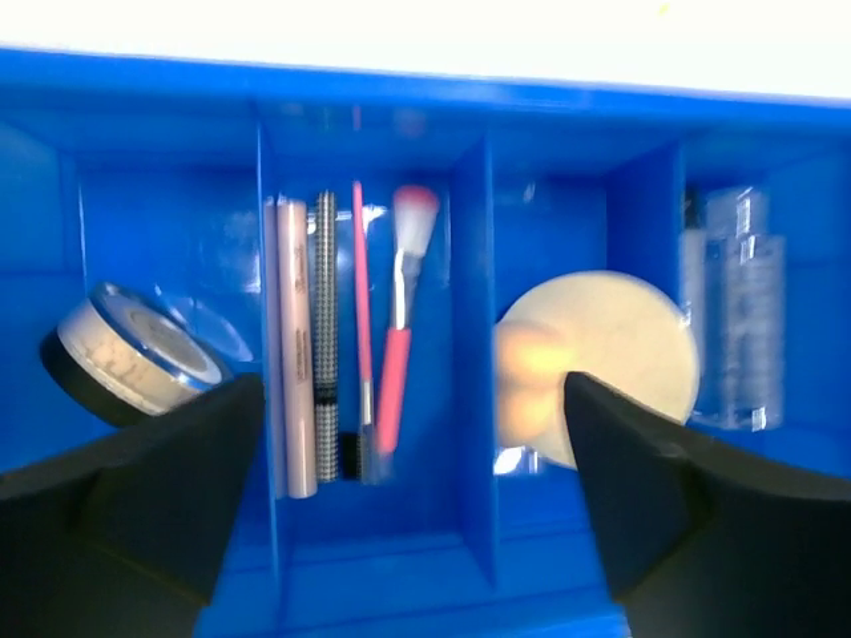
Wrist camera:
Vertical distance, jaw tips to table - 0.087 m
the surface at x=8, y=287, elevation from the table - 0.030 m
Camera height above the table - 0.234 m
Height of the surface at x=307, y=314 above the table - 0.019 m
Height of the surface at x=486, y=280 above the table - 0.054 m
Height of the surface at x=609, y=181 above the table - 0.017 m
